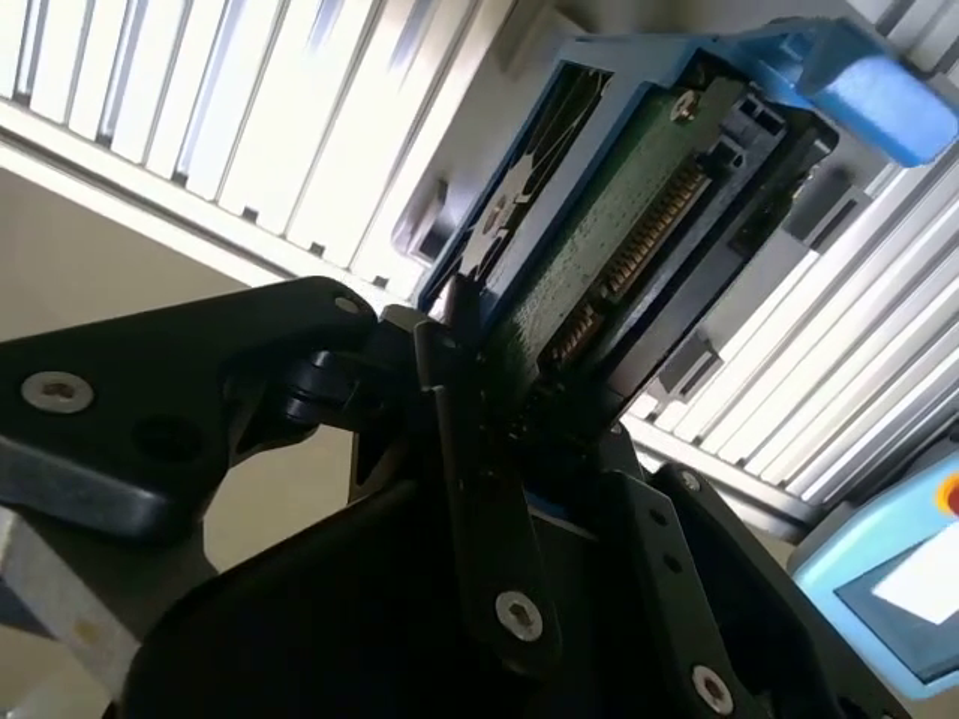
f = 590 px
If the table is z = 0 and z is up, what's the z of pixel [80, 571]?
0.287 m.
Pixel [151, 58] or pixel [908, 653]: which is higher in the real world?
Pixel [908, 653].
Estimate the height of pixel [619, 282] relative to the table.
0.236 m.
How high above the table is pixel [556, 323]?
0.233 m.
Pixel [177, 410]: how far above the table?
0.269 m.
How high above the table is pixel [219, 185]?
0.000 m.
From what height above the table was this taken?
0.327 m.
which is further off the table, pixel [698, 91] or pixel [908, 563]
Pixel [698, 91].
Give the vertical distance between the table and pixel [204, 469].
0.276 m.
